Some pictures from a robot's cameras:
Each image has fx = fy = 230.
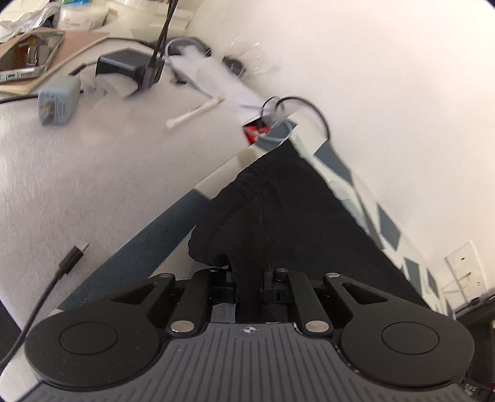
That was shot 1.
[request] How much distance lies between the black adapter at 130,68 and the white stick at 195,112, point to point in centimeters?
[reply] Straight-line distance, the black adapter at 130,68 to the white stick at 195,112: 9.0cm.
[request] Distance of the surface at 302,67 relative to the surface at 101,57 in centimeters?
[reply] The distance from the surface at 101,57 to the surface at 302,67 is 38.6cm.
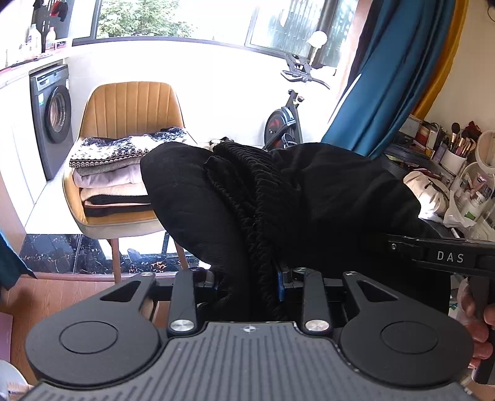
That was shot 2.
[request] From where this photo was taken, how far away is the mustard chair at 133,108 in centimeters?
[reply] The picture puts the mustard chair at 133,108 at a depth of 85.1cm.
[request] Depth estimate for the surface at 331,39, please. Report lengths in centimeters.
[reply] The range from the camera to the surface at 331,39 is 180.7cm.
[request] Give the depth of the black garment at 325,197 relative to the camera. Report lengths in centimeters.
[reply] Along the camera's viewing axis, the black garment at 325,197 is 17.5cm out.
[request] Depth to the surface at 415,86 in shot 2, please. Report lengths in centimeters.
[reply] From the lens, the surface at 415,86 in shot 2 is about 64.8cm away.
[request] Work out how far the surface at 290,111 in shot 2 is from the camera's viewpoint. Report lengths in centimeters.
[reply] The range from the camera to the surface at 290,111 in shot 2 is 176.3cm.
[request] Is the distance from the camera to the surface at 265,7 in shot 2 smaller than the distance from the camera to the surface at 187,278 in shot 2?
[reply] no
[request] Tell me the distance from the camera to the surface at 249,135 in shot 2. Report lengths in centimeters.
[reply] The distance between the lens and the surface at 249,135 in shot 2 is 231.4cm.
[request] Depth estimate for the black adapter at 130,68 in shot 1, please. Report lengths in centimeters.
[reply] Seen from the camera, the black adapter at 130,68 in shot 1 lies at a depth of 17.3cm.
